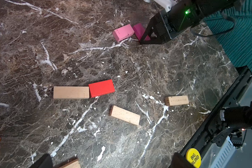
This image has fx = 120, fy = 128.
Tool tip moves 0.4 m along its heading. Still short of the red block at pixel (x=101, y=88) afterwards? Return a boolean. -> false
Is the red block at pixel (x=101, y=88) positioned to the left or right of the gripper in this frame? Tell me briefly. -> Should be left.
